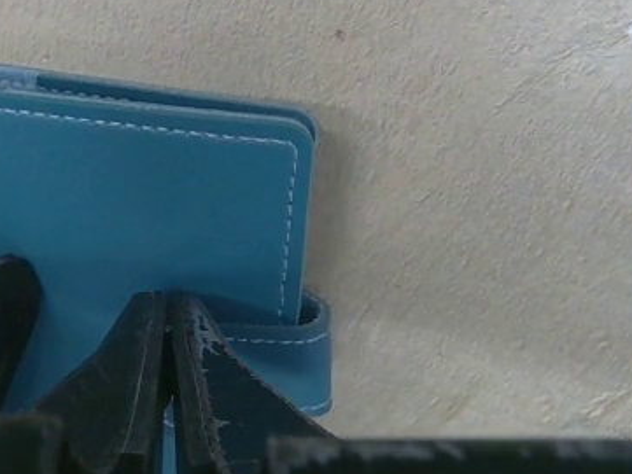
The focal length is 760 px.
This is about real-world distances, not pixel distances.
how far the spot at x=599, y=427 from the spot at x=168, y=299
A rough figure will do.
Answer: ~4 inches
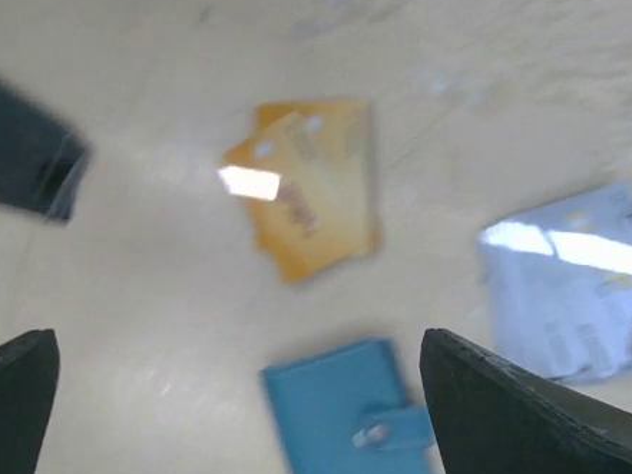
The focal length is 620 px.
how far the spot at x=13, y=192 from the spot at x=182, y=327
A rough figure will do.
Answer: ~6 inches
